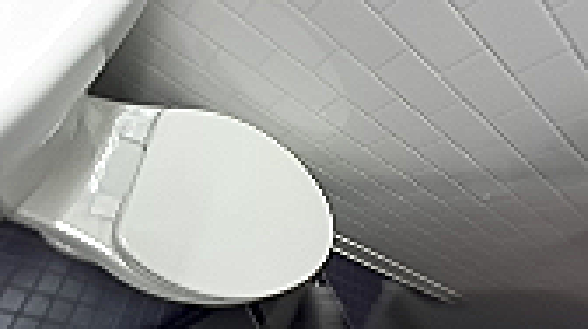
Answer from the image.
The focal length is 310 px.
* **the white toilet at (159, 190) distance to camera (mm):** 550
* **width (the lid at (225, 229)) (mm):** 422
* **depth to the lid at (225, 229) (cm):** 59.5
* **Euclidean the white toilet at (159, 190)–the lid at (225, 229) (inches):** 5.5
